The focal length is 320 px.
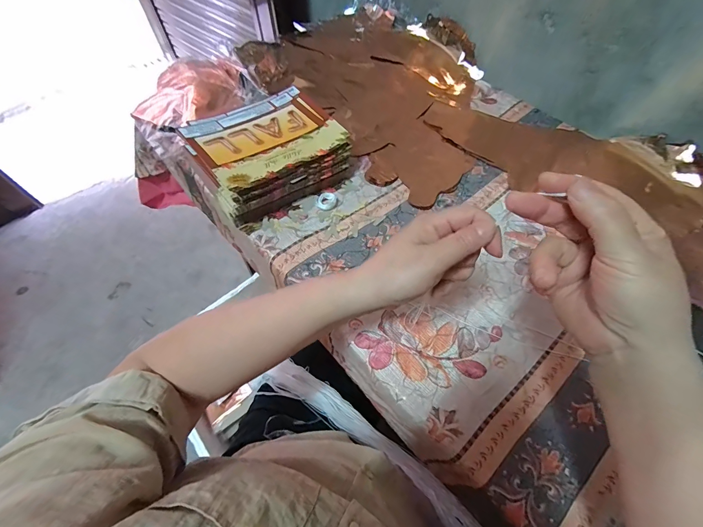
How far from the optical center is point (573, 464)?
316 millimetres

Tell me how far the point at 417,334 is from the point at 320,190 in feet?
0.879

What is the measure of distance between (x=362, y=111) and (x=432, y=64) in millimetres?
215

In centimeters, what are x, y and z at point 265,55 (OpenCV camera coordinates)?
(-17.0, -40.9, 63.6)

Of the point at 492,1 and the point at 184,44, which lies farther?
the point at 184,44

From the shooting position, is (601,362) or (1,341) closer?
(601,362)

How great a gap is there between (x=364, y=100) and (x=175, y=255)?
1035 millimetres

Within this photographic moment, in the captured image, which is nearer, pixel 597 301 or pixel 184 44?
pixel 597 301

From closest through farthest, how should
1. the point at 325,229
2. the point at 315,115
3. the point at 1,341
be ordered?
the point at 325,229 < the point at 315,115 < the point at 1,341

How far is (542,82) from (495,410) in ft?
1.931

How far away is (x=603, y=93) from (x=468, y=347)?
0.504 metres

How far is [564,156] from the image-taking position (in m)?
0.589

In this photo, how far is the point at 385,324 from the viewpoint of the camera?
39.4 cm

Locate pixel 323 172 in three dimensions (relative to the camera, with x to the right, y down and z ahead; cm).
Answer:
(-4.2, -13.7, 49.0)

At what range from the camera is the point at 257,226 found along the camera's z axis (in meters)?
0.462

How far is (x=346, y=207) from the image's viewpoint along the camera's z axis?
19.72 inches

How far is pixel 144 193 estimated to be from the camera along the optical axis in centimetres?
75.9

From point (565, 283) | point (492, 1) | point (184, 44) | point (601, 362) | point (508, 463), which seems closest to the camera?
point (601, 362)

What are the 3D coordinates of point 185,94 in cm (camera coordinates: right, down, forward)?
(-30.1, -30.7, 58.9)

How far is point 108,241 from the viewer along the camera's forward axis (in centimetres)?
129.1

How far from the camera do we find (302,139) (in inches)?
19.40

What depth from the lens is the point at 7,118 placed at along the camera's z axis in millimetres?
1943

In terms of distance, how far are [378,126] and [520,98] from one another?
297mm
